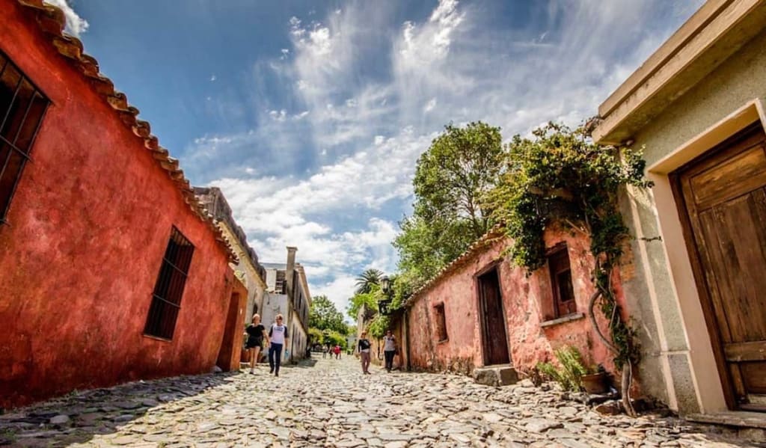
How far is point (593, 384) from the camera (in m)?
4.906
